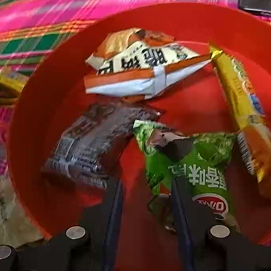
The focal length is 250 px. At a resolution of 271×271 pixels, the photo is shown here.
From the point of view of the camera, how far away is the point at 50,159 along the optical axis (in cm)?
16.7

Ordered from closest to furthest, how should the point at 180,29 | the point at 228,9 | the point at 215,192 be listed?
the point at 215,192, the point at 228,9, the point at 180,29

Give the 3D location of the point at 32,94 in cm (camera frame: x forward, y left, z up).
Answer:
(18.8, 8.5, 3.3)

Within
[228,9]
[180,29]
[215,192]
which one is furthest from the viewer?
[180,29]

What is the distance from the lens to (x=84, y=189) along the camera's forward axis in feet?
0.56

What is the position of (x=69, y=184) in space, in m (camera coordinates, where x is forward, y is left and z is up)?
(0.173, 0.048, -0.036)

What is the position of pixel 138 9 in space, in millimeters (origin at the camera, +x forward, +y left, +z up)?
(209, -2, 117)

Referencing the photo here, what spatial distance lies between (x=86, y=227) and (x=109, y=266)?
1.9cm

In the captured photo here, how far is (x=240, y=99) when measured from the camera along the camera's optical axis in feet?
0.51

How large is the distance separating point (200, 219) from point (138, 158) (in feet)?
0.30

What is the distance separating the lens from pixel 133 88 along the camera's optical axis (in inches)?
6.46

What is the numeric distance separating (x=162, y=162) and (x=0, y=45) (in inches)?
14.76

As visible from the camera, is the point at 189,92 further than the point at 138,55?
Yes

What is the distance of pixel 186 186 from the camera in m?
0.11

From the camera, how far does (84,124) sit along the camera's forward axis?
179mm

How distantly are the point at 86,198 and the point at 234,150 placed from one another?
0.11m

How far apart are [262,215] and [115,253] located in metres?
0.10

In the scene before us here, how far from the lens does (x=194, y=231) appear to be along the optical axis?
82 millimetres

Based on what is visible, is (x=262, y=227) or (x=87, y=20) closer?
(x=262, y=227)

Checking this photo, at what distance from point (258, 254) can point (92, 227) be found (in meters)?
0.06

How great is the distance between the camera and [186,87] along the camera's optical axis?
0.21 meters

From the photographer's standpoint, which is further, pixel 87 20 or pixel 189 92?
pixel 87 20

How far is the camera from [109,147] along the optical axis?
15.5 centimetres
